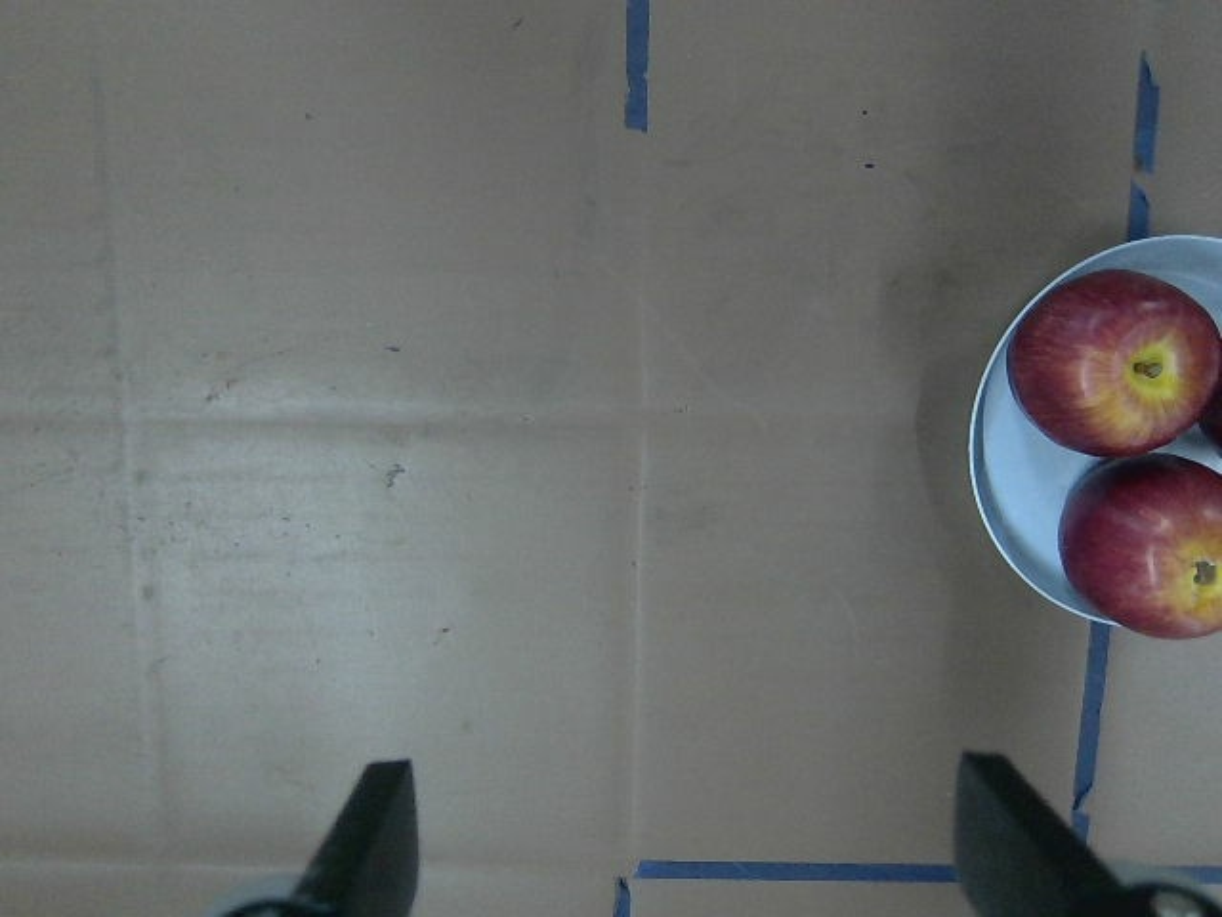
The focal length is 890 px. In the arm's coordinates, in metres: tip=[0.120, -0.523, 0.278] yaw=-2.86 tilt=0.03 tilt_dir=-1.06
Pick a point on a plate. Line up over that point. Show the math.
Plate: at (1024, 476)
Where the gripper would land: (645, 532)
Offset right in the picture ≈ 0.179 m
Offset up in the picture ≈ 0.023 m
Picture right, in the arm's axes = (cos(yaw), sin(yaw)) = (cos(-2.86), sin(-2.86)) = (-0.961, -0.278)
Picture up, in the arm's axes = (-sin(yaw), cos(yaw)) = (0.278, -0.961)
Move = offset right × picture right + offset up × picture up = 0.179 × (-0.961, -0.278) + 0.023 × (0.278, -0.961) = (-0.166, -0.072) m
Goal = tip + move = (0.120, -0.523) + (-0.166, -0.072) = (-0.046, -0.595) m
Length of the move = √((-0.166)² + (-0.072)²) = 0.181 m
Lined up to begin with (within 0.02 m)? 0.181 ≥ 0.02, so no
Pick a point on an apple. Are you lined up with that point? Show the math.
Apple: at (1114, 362)
Where the gripper would land: (645, 532)
Offset right in the picture ≈ 0.186 m
Offset up in the picture ≈ 0.075 m
Picture right, in the arm's axes = (cos(yaw), sin(yaw)) = (cos(-2.86), sin(-2.86)) = (-0.961, -0.278)
Picture up, in the arm's axes = (-sin(yaw), cos(yaw)) = (0.278, -0.961)
Move = offset right × picture right + offset up × picture up = 0.186 × (-0.961, -0.278) + 0.075 × (0.278, -0.961) = (-0.158, -0.124) m
Goal = tip + move = (0.120, -0.523) + (-0.158, -0.124) = (-0.038, -0.647) m
Length of the move = √((-0.158)² + (-0.124)²) = 0.201 m
Lined up (within 0.02 m)? 0.201 ≥ 0.02, so no
